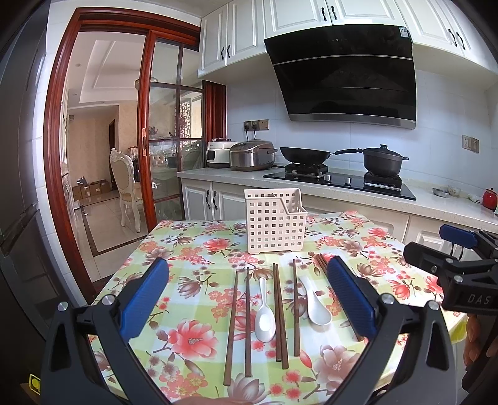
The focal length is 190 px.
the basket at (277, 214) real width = 14.2cm
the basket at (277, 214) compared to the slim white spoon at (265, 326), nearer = The slim white spoon
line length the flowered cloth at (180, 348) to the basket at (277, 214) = 34.0cm
